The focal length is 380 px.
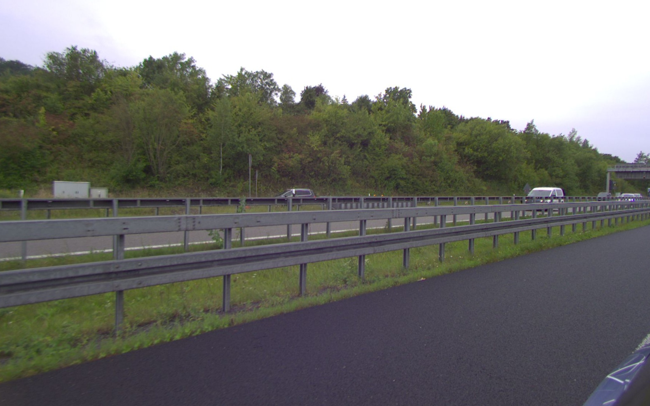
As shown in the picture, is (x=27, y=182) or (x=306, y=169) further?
(x=306, y=169)

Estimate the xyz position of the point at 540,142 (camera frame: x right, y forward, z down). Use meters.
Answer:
(45.51, 80.46, -12.47)

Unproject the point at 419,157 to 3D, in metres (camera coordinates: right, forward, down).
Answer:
(12.40, 49.56, -5.81)

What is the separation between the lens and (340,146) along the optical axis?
45.3 m

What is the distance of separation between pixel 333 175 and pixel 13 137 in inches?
1156

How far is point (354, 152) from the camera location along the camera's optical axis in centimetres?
4672

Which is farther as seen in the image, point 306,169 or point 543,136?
point 543,136

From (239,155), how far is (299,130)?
36.2ft

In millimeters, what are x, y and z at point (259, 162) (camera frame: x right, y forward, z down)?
(-6632, 37565, -3951)

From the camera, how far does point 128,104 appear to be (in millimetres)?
34442

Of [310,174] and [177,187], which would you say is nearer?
[177,187]

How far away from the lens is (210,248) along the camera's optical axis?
8.01m

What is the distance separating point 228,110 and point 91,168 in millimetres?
14169

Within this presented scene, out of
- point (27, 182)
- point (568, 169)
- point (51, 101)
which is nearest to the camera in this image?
point (27, 182)

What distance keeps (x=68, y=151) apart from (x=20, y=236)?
128 ft

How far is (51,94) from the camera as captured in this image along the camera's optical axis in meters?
38.5

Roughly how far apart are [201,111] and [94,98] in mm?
11577

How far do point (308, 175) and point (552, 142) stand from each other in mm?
64327

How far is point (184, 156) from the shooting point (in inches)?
1559

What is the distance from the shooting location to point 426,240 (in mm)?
7393

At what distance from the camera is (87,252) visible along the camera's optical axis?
7.14 meters

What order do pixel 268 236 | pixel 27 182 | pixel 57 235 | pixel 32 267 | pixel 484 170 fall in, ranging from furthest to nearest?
pixel 484 170, pixel 27 182, pixel 268 236, pixel 32 267, pixel 57 235

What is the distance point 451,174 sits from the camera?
51.8 m
